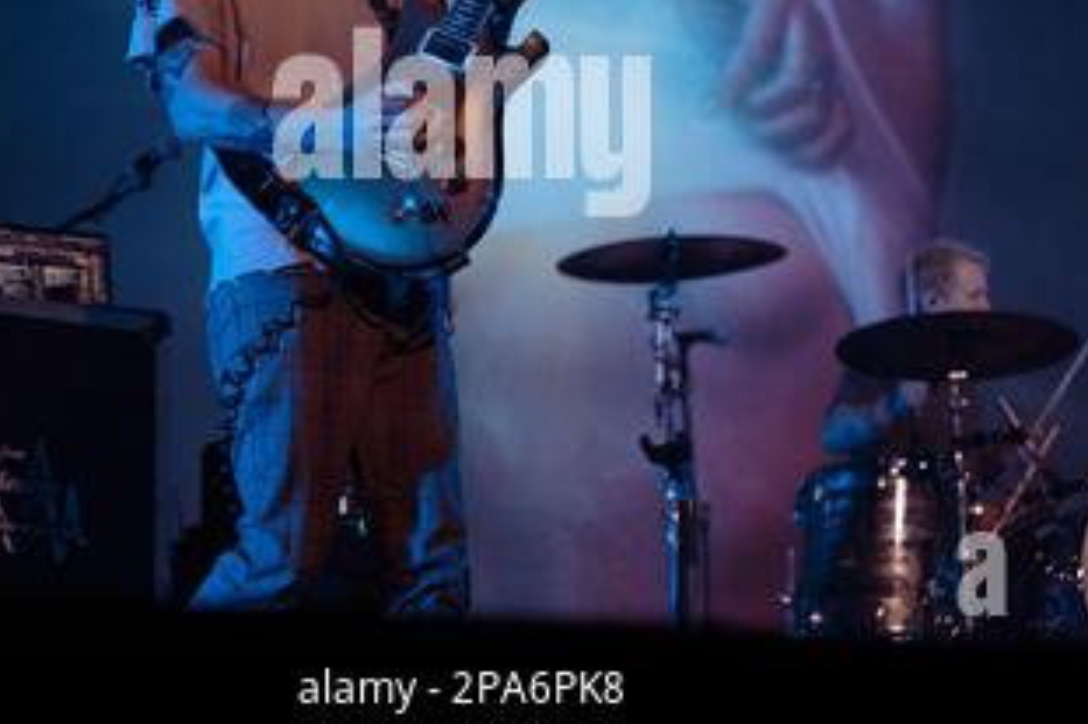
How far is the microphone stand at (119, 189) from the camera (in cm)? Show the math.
Endpoints: (67, 232), (176, 137)
Physical span ~ 37.5 cm
Span in pixels = sqrt((176 - 67)**2 + (232 - 137)**2) = 145 px
Focal length ~ 2610 px
Depth = focal length * physical span / span in pixels = 2610 * 37.5 / 145 = 675.0 cm
